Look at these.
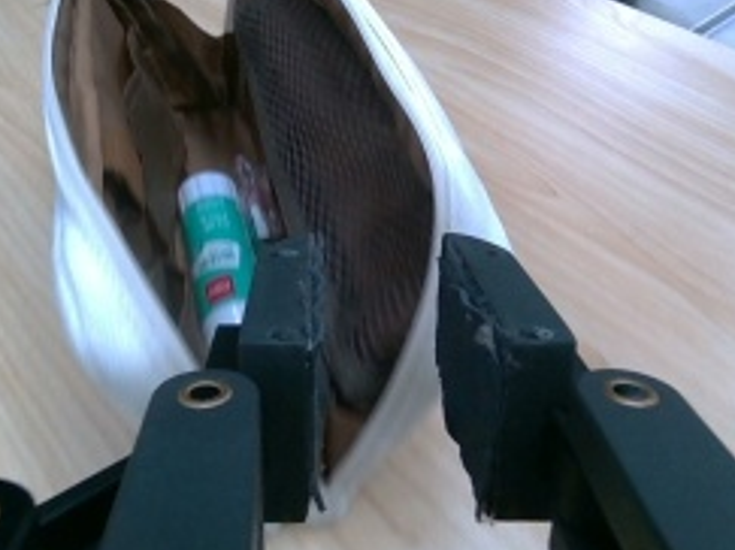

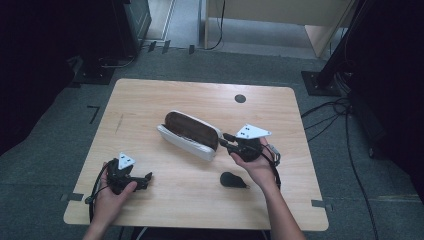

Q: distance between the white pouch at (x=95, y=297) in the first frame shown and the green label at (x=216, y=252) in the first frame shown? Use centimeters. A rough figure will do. 11
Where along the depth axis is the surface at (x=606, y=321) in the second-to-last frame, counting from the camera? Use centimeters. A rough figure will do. 25
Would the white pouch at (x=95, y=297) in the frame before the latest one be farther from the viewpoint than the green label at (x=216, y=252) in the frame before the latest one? No.
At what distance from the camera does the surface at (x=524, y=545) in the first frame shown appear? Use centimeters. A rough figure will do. 20
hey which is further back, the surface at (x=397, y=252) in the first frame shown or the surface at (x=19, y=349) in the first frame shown surface at (x=19, y=349) in the first frame shown
